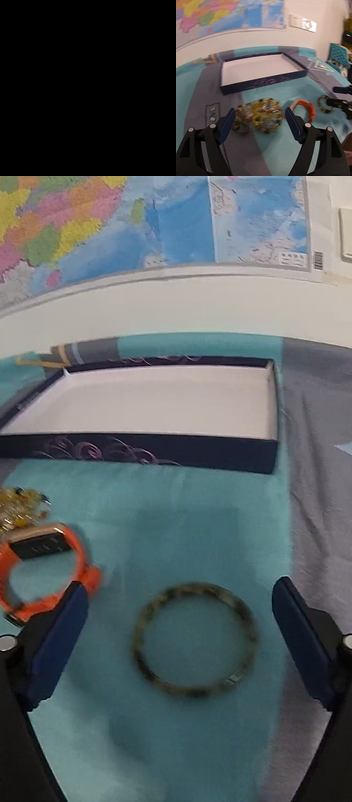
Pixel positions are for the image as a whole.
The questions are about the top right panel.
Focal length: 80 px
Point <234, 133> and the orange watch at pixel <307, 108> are 169 mm apart.
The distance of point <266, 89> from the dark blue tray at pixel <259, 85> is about 23 mm.
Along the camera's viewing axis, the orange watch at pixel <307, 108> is 178 mm out.
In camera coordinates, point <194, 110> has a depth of 152 mm.
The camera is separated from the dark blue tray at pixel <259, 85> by 230 mm.
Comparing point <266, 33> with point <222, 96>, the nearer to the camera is point <222, 96>.
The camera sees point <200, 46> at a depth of 298 mm.
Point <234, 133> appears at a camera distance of 134 mm.
